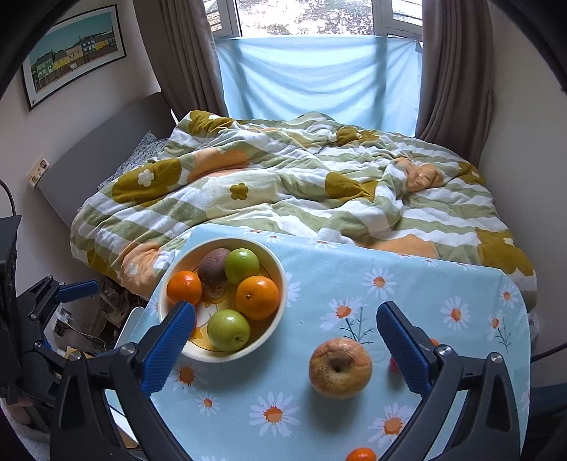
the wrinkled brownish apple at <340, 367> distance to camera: 19.3cm
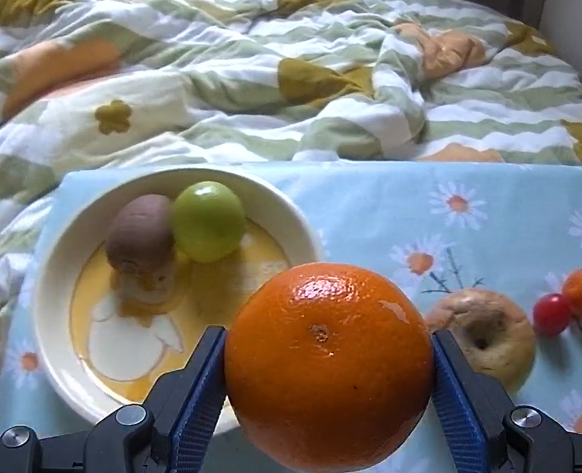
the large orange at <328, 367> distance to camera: 8.9cm
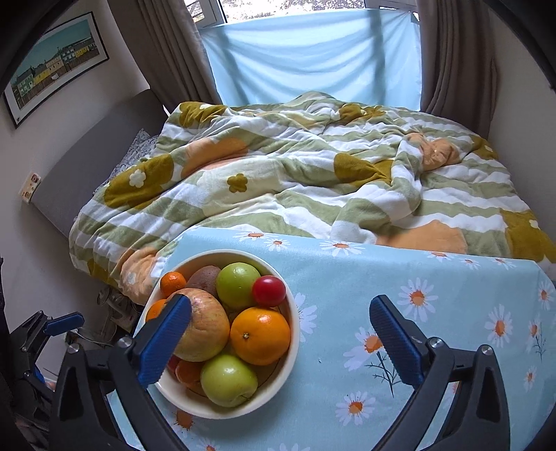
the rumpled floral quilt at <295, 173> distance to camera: 61.6cm
